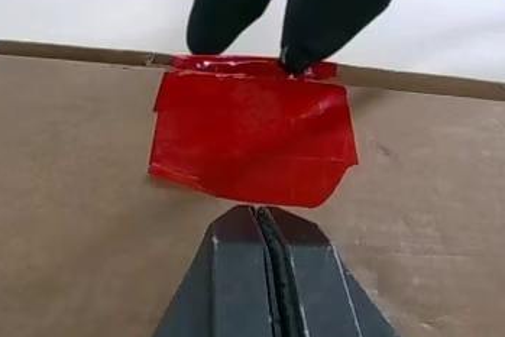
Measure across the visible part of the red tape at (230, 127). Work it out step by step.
Real size ≈ 4.3 cm
Edge pixels: (156, 120), (353, 140)
Size in the image = sqrt((353 - 156)^2 + (140 - 120)^2) = 198 px
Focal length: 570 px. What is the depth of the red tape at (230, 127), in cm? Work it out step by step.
Distance = focal length * real size / size in the image = 570 * 4.3 / 198 = 12.4 cm
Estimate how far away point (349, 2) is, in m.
0.135
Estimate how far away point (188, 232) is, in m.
0.106
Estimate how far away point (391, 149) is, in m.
0.125
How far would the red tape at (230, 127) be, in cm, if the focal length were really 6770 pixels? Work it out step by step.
Distance = focal length * real size / size in the image = 6770 * 4.3 / 198 = 147.0 cm
